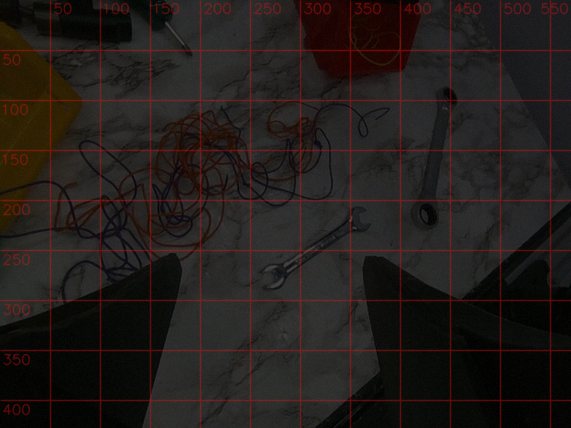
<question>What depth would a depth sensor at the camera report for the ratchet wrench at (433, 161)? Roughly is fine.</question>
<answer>48 cm</answer>
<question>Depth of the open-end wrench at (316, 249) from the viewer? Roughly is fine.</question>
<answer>37 cm</answer>
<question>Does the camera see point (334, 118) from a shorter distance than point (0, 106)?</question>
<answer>no</answer>
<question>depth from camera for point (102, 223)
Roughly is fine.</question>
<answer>30 cm</answer>
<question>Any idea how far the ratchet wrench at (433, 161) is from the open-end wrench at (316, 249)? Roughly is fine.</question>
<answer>22 cm</answer>
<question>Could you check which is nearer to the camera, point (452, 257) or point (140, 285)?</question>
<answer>point (140, 285)</answer>
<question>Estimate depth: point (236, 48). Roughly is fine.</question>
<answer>40 cm</answer>
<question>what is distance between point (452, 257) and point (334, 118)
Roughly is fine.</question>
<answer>23 cm</answer>
